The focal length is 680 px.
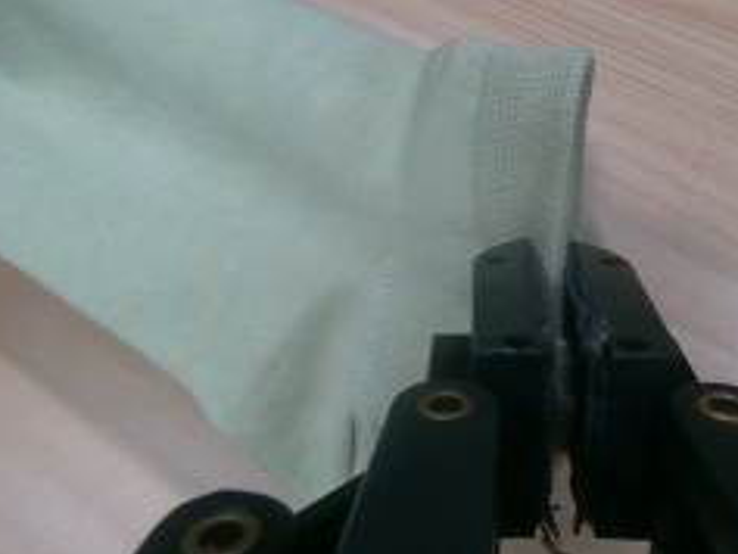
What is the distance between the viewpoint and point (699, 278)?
174mm

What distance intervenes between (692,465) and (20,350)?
19.0 cm

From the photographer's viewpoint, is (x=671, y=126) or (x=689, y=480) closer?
(x=689, y=480)

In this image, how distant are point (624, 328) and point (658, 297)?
0.107 meters

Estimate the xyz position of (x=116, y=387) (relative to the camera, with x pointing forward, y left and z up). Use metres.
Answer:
(0.195, 0.067, -0.030)

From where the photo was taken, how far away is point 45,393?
7.78 inches

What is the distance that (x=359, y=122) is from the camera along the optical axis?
17.6 cm

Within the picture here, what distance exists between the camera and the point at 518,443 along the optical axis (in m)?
0.078

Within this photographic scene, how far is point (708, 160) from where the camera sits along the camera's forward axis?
18.5 cm

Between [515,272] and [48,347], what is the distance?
0.152 meters

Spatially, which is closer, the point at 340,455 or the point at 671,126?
the point at 340,455

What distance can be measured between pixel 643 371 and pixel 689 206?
12.8cm

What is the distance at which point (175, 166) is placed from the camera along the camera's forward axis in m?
0.193

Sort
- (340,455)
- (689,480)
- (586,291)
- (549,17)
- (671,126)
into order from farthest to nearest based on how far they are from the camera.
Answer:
(549,17) > (671,126) > (340,455) > (586,291) > (689,480)

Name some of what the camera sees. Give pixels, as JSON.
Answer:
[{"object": "ribbed cuff", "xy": [537, 132]}]

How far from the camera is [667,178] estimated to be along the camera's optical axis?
186 mm

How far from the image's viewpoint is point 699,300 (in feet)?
0.566

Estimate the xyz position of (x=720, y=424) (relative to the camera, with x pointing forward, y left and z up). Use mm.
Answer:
(65, -36, -15)
